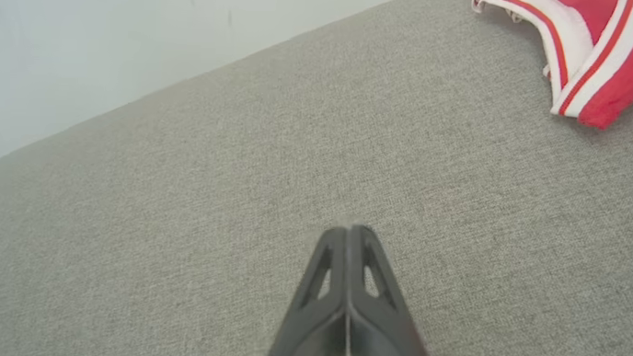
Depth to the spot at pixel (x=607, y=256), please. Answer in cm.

15.8

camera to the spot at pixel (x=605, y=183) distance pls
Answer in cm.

17.9

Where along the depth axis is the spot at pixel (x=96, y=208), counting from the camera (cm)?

31.5

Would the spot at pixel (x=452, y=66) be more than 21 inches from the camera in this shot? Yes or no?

no

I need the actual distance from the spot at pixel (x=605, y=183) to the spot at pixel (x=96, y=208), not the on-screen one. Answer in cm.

30.0

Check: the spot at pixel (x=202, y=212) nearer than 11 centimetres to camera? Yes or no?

no

